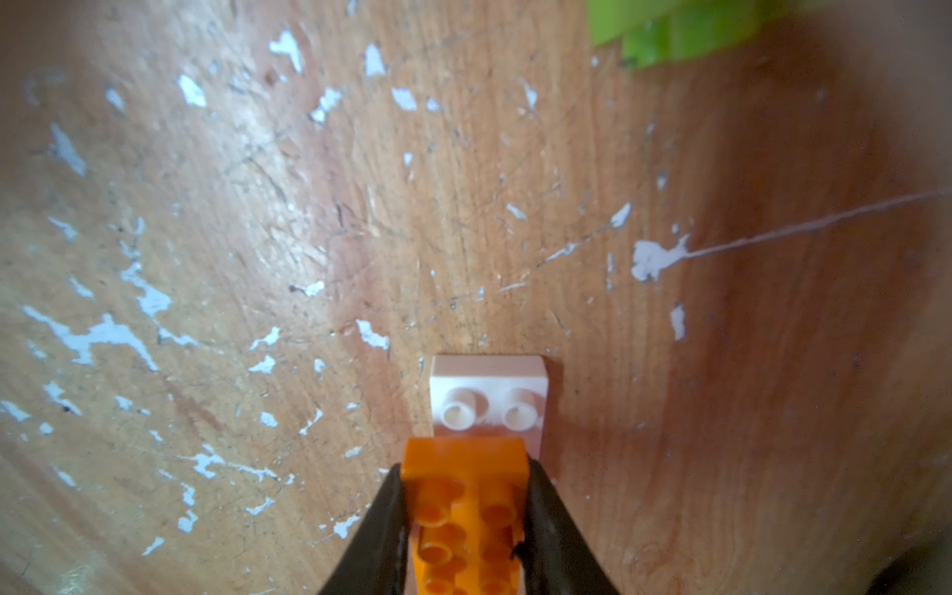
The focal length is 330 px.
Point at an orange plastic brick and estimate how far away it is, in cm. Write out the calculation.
Location: (464, 478)
Edge pixels: (410, 516), (522, 516)
Size in pixels = 522 − 410 = 112 px
Actual size ≈ 2.7 cm
Depth = focal length × actual size ÷ size in pixels = 330 × 2.7 ÷ 112 = 8.0 cm
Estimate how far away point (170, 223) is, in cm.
8.3
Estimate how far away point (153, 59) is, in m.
0.07
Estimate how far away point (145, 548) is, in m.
0.15
